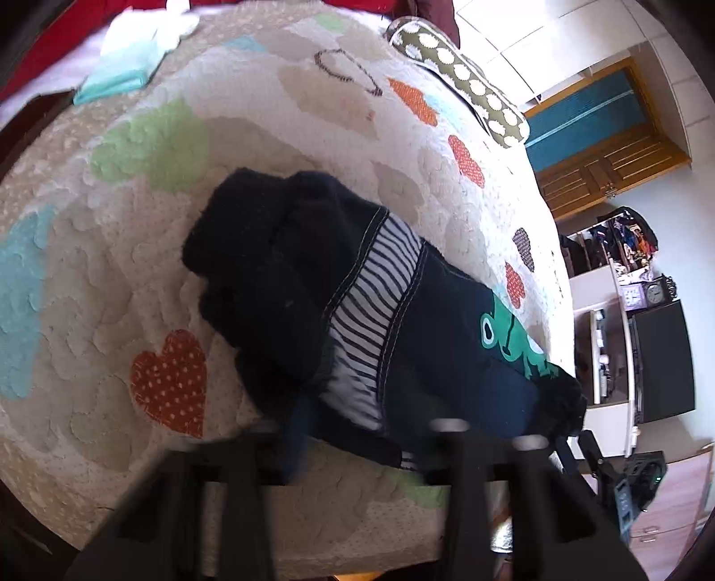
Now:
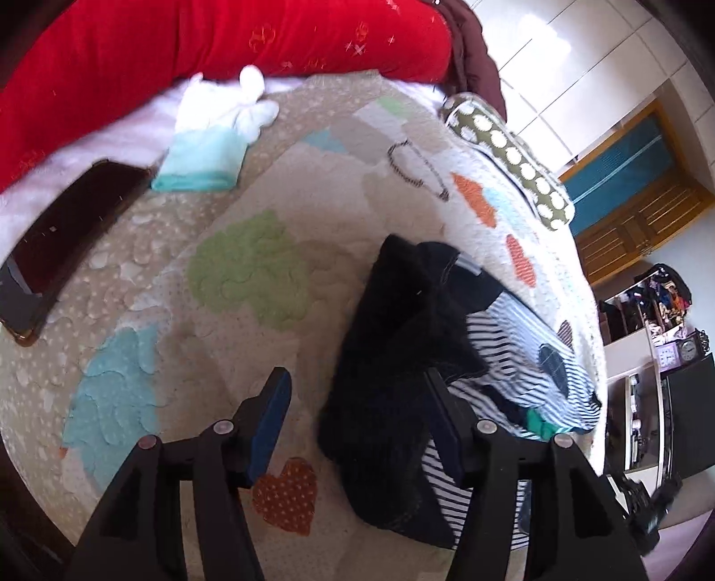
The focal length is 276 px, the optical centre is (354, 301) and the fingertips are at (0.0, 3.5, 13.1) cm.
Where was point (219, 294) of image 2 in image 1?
[116, 170]
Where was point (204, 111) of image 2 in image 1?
[128, 34]
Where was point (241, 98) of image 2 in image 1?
[164, 17]
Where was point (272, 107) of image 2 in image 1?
[193, 19]
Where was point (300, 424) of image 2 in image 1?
[186, 289]
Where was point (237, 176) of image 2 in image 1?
[150, 74]
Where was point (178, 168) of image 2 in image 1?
[97, 80]
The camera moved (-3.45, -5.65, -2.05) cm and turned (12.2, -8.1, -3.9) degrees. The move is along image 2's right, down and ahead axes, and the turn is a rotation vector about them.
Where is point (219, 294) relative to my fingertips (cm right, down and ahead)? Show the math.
Match in image 1: (116, 170)
Lens distortion: too large to triangulate
Estimated depth: about 15.4 cm
Right of the camera: about -8.3 cm
Down from the camera: about -0.4 cm
Offset = (right, down, depth) - fingertips = (-8.3, -0.4, 15.4) - (0.0, 3.5, 13.1) = (-8.3, -3.9, 2.3) cm
Between the fingers? no
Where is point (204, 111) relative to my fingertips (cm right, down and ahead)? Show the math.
Match in image 1: (128, 34)
Lens distortion: too large to triangulate
Estimated depth: about 17.7 cm
Right of the camera: about -13.6 cm
Down from the camera: about -17.1 cm
Offset = (right, down, depth) - fingertips = (-13.6, -17.1, 17.7) - (0.0, 3.5, 13.1) = (-13.6, -20.6, 4.6) cm
Between the fingers? no
